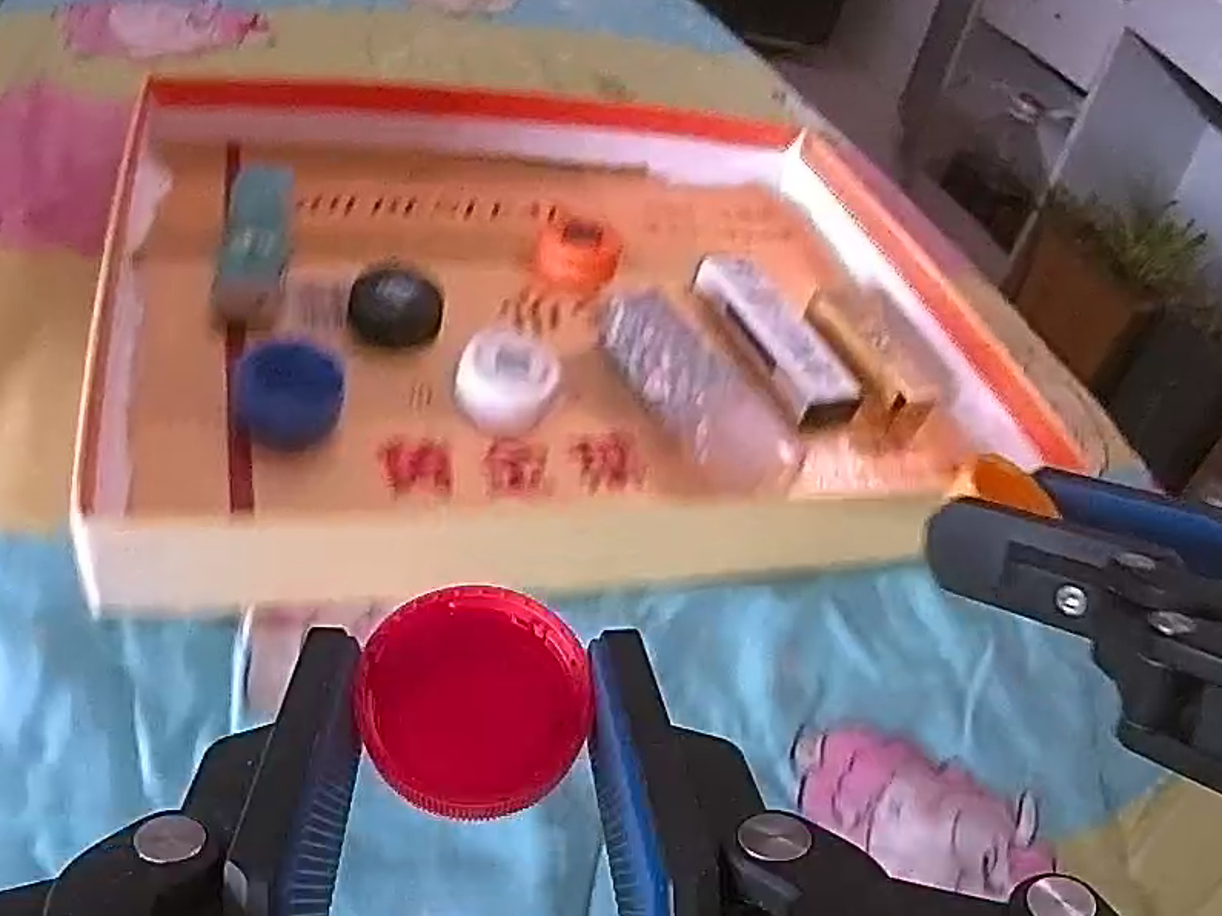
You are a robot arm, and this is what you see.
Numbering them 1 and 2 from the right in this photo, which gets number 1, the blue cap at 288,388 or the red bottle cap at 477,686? the red bottle cap
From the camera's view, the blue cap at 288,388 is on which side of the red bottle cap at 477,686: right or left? left
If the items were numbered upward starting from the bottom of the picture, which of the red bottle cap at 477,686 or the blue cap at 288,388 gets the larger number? the blue cap
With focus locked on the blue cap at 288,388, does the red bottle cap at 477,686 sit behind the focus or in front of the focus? in front of the focus
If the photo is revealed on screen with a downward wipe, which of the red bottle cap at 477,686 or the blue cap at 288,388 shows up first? the blue cap
